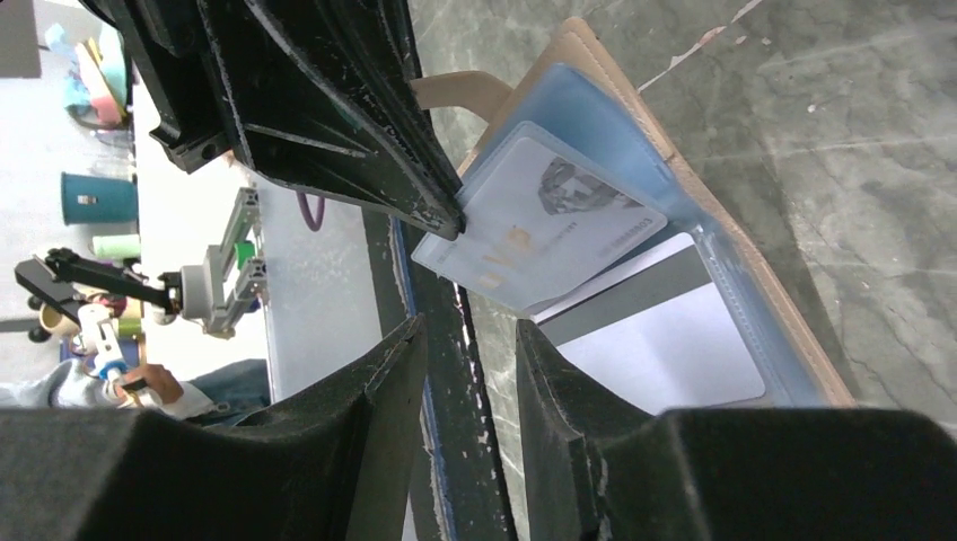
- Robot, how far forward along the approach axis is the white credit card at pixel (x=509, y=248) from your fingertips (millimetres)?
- Around 38 millimetres.
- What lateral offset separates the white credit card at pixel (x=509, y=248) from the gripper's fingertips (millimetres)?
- 14 millimetres right.
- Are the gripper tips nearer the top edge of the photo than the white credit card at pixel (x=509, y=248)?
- No.
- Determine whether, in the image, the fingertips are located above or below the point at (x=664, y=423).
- Above.
